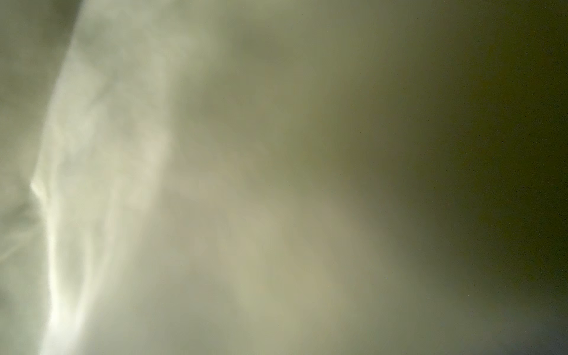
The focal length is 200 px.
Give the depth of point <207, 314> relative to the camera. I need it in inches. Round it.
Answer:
Approx. 3 in
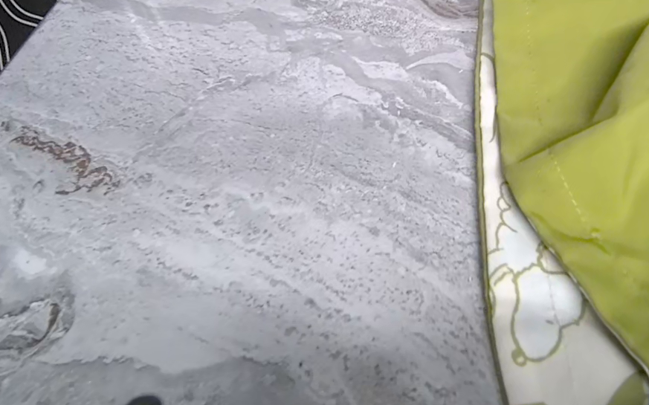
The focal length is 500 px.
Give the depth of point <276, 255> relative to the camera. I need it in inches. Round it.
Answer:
Approx. 8 in
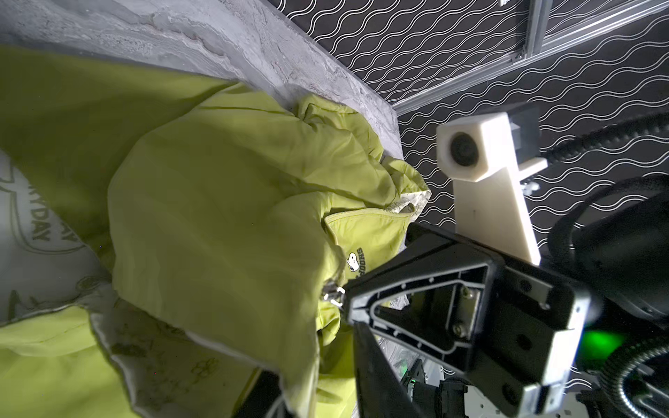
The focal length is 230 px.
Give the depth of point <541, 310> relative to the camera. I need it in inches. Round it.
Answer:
Approx. 5 in
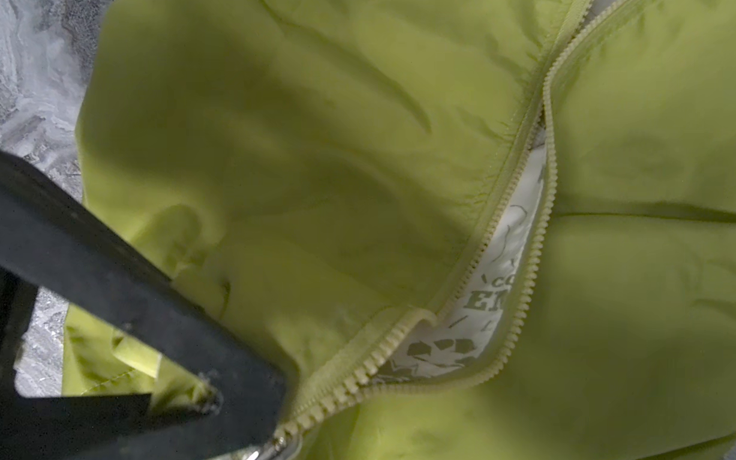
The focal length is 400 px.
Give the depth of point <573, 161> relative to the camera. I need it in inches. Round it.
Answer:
Approx. 10 in
